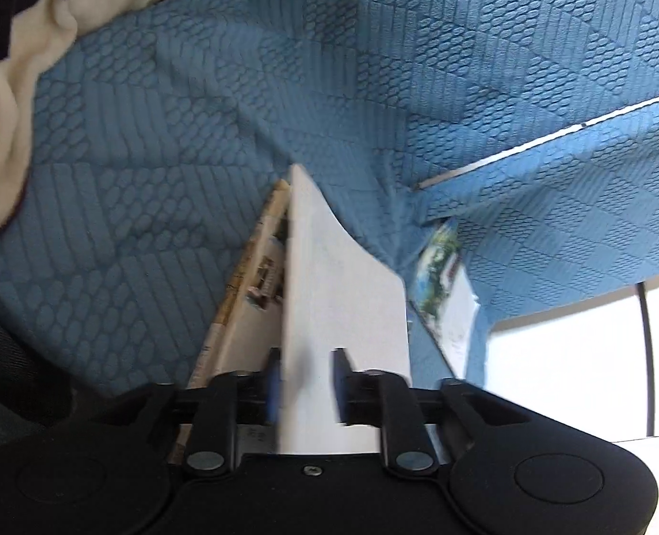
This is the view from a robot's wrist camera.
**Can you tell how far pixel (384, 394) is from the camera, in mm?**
I'd estimate 91 millimeters.

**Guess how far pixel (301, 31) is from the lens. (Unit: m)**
Around 0.330 meters.

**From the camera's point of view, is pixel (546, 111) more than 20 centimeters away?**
Yes

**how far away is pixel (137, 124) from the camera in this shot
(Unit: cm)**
Roughly 19.5 centimeters.

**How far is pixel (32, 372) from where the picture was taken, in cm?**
Estimated at 12.6 centimeters.

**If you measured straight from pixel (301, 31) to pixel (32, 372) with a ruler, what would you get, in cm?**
Close to 39.1 centimeters.

